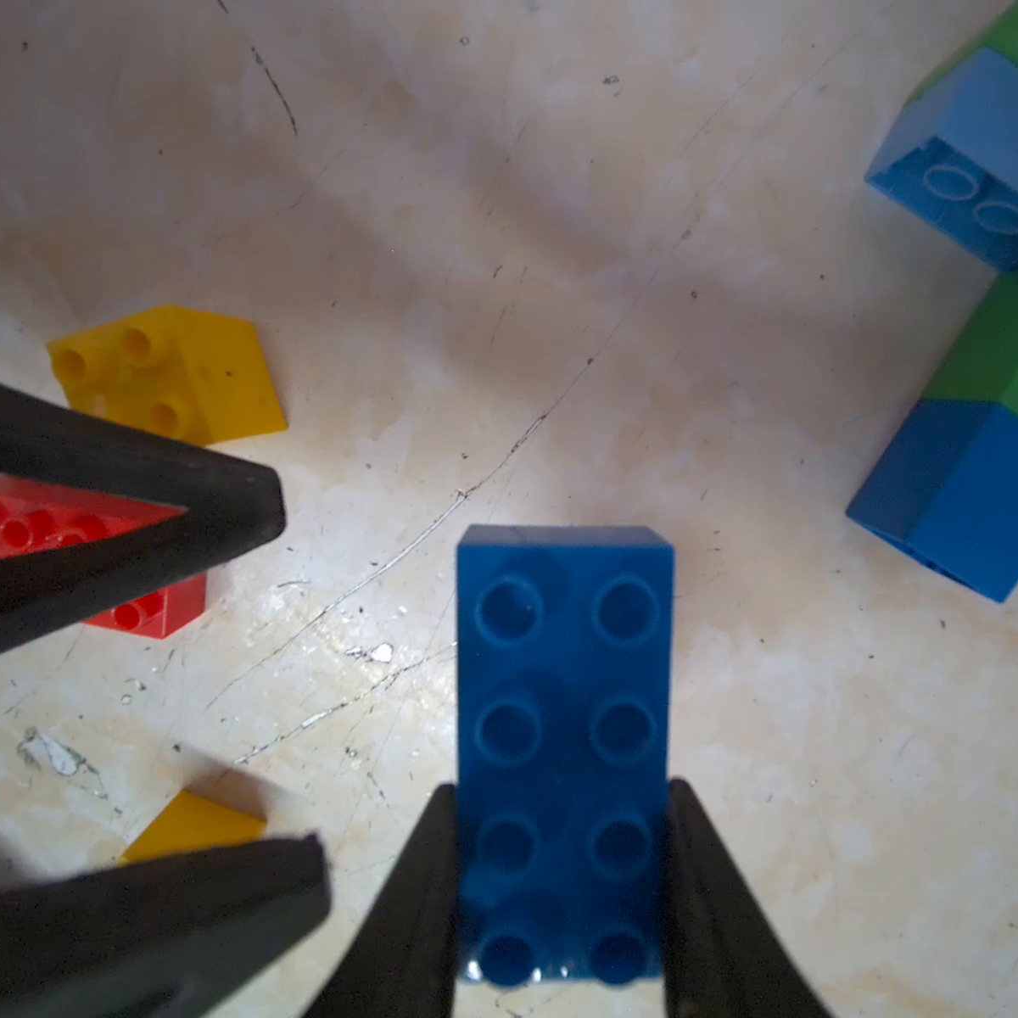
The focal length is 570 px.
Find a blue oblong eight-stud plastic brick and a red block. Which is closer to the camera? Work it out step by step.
Blue oblong eight-stud plastic brick: at (562, 591), depth ≈ 8.0 cm
Red block: at (8, 517), depth ≈ 15.9 cm
Comparison: 8.0 < 15.9
Closer to the camera: blue oblong eight-stud plastic brick
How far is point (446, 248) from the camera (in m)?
0.165
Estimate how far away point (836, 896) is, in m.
0.200
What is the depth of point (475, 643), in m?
0.081
